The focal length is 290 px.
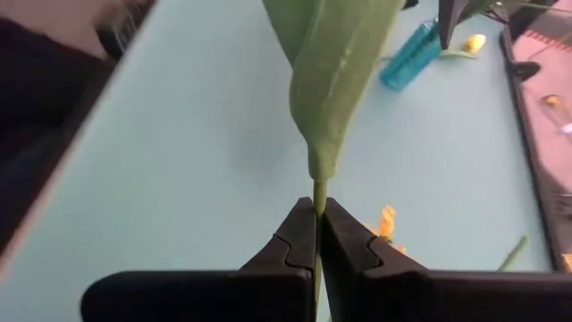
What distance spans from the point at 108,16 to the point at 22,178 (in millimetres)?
219

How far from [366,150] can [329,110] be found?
0.393m

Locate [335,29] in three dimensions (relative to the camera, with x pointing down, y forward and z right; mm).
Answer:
(-35, 77, 12)

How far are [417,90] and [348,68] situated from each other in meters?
0.532

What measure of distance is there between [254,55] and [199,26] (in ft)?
0.317

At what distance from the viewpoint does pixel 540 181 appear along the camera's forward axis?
20.92 inches

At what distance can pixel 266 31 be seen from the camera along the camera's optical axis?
495mm

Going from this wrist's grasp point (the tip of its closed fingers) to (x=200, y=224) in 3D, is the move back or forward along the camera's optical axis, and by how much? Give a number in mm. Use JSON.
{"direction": "forward", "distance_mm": 231}

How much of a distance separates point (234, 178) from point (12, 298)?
23.9 cm

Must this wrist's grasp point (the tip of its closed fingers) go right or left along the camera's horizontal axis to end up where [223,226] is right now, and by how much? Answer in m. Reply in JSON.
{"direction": "left", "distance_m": 0.091}

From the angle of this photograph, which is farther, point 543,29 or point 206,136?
point 543,29

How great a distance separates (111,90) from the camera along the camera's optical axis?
0.371 metres

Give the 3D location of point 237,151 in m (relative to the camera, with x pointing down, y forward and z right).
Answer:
(-0.015, 0.394, -0.073)

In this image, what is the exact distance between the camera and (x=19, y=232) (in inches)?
11.34

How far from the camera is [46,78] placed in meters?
0.388

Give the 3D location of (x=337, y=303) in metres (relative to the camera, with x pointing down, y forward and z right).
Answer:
(0.038, 0.078, 0.013)

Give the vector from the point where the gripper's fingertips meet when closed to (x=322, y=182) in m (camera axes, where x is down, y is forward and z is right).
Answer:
(-0.012, -0.015, -0.001)

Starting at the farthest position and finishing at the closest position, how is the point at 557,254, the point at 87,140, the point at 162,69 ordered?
the point at 557,254, the point at 162,69, the point at 87,140

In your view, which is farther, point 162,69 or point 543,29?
point 543,29

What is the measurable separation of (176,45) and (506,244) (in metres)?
0.608

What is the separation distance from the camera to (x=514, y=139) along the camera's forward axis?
575 mm

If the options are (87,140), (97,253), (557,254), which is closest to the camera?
(97,253)

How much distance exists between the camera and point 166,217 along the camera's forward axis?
1.091 feet

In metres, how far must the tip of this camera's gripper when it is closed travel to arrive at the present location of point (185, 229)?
0.267

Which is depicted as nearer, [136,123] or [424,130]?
[136,123]

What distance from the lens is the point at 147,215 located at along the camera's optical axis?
0.327 metres

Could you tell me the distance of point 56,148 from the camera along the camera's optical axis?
326mm
